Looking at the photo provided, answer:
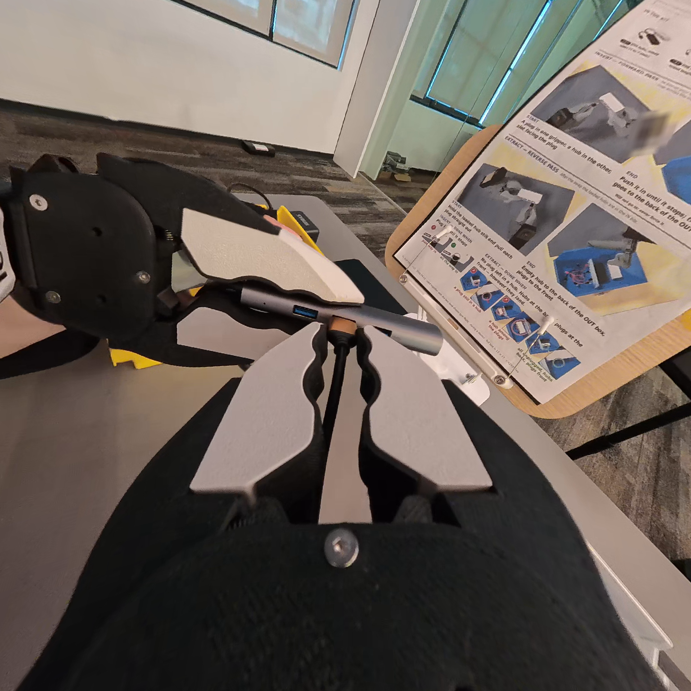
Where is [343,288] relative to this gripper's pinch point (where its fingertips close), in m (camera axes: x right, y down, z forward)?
(0.000, -0.023, 0.005)

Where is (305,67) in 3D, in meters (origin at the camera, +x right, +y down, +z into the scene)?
(-0.352, -2.418, 2.518)

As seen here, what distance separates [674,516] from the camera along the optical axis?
5.207ft

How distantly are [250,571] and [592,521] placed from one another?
2.032ft

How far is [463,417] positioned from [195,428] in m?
0.073

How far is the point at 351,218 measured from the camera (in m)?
2.560

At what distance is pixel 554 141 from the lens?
338mm

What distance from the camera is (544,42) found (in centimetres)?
406.4

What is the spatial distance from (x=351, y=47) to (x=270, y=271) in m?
3.637

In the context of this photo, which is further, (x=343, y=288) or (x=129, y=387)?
(x=129, y=387)

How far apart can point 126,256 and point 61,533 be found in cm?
26.9

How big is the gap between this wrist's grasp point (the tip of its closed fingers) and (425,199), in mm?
371

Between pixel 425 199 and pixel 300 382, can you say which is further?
pixel 425 199

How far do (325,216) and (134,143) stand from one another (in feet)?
7.139

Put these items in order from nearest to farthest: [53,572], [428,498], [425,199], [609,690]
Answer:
[609,690], [428,498], [53,572], [425,199]

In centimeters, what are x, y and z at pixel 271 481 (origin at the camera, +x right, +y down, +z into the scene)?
(-1.7, 3.1, 6.5)

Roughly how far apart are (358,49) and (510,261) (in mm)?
3479

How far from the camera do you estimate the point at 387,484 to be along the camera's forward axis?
71mm

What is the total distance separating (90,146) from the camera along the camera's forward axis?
1.814 meters

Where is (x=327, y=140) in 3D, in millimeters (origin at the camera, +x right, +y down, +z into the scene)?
(-193, -2217, 3136)

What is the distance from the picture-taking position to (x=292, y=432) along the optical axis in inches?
3.01

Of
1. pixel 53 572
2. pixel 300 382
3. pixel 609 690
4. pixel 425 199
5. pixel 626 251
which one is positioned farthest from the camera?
pixel 425 199

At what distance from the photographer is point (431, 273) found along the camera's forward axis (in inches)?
16.45

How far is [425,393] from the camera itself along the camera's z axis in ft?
0.293

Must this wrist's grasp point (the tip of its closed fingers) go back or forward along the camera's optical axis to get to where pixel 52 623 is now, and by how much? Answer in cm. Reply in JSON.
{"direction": "forward", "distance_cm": 6.8}

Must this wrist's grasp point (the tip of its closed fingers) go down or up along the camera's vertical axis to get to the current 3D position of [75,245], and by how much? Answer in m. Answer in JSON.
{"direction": "up", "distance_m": 0.036}

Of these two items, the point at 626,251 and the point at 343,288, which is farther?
the point at 626,251
